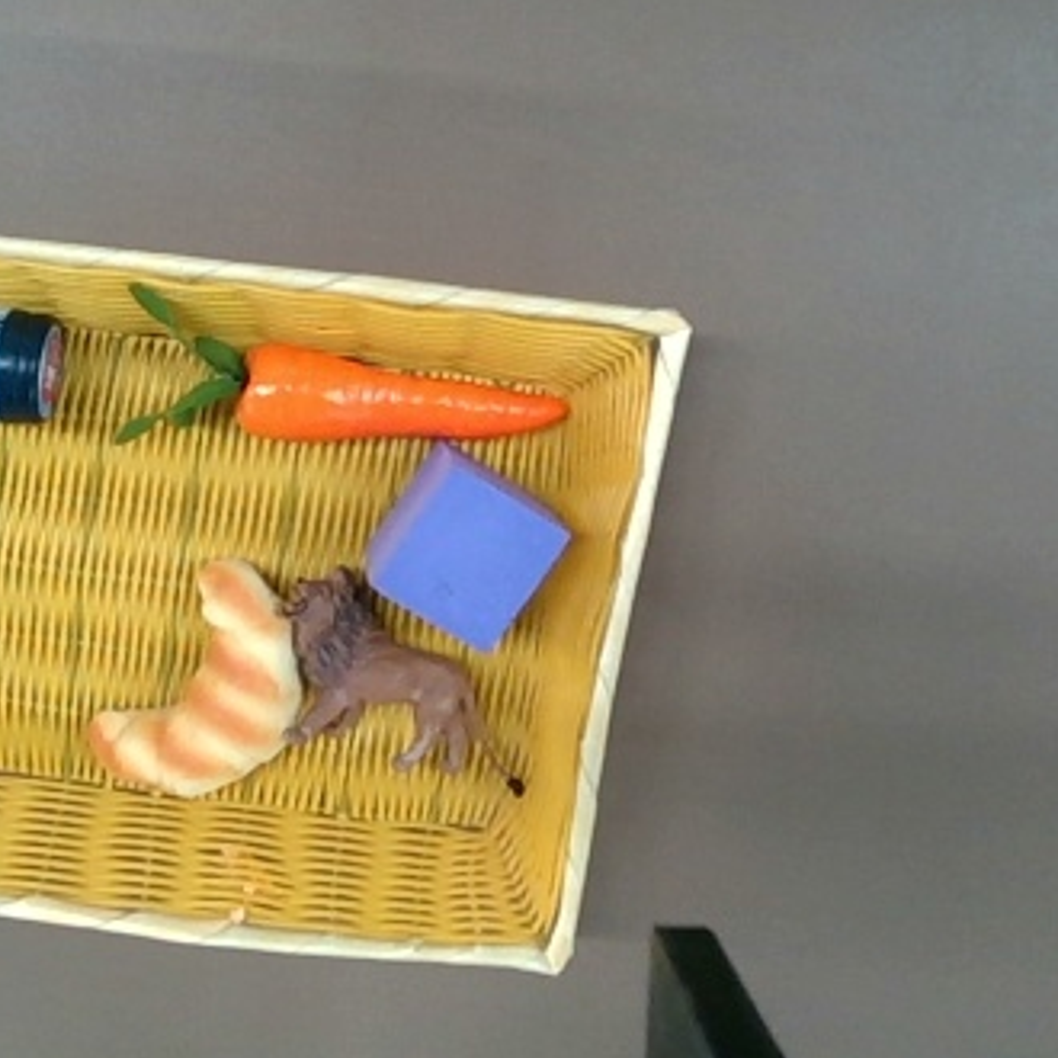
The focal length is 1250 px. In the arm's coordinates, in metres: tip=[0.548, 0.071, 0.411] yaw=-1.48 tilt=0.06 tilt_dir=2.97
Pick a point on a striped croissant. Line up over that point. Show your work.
Striped croissant: at (197, 745)
Where the gripper would land: (361, 477)
Gap right in the picture ≈ -0.075 m
Gap up in the picture ≈ -0.118 m
Picture right, in the arm's axes = (cos(yaw), sin(yaw)) = (cos(-1.48), sin(-1.48)) = (0.091, -0.996)
Picture up, in the arm's axes = (-sin(yaw), cos(yaw)) = (0.996, 0.091)
Move = gap right × picture right + gap up × picture up = -0.075 × (0.091, -0.996) + (-0.118) × (0.996, 0.091) = (-0.124, 0.064) m
Goal = tip + move = (0.548, 0.071) + (-0.124, 0.064) = (0.424, 0.135) m
Length of the move = √((-0.124)² + 0.064²) = 0.140 m
Lined up already (within 0.02 m)? 0.140 ≥ 0.02, so no
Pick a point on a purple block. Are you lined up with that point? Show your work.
Purple block: at (469, 546)
Where the gripper would land: (361, 477)
Gap right in the picture ≈ 0.045 m
Gap up in the picture ≈ -0.021 m
Picture right, in the arm's axes = (cos(yaw), sin(yaw)) = (cos(-1.48), sin(-1.48)) = (0.091, -0.996)
Picture up, in the arm's axes = (-sin(yaw), cos(yaw)) = (0.996, 0.091)
Move = gap right × picture right + gap up × picture up = 0.045 × (0.091, -0.996) + (-0.021) × (0.996, 0.091) = (-0.017, -0.047) m
Goal = tip + move = (0.548, 0.071) + (-0.017, -0.047) = (0.531, 0.024) m
Length of the move = √((-0.017)² + (-0.047)²) = 0.050 m
Lined up (within 0.02 m)? 0.050 ≥ 0.02, so no
